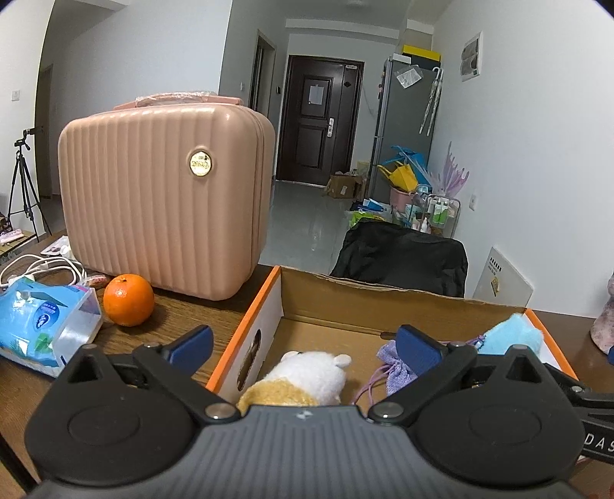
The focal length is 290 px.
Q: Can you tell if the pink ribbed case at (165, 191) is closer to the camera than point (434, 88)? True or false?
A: True.
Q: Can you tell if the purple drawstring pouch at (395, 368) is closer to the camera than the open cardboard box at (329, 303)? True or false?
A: True.
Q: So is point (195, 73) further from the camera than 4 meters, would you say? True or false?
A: False.
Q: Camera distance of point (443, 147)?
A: From where the picture was taken, point (443, 147) is about 210.7 centimeters away.
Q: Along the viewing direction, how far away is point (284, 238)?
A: The distance from the camera to point (284, 238) is 259.7 centimeters.
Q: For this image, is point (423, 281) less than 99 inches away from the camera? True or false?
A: True.
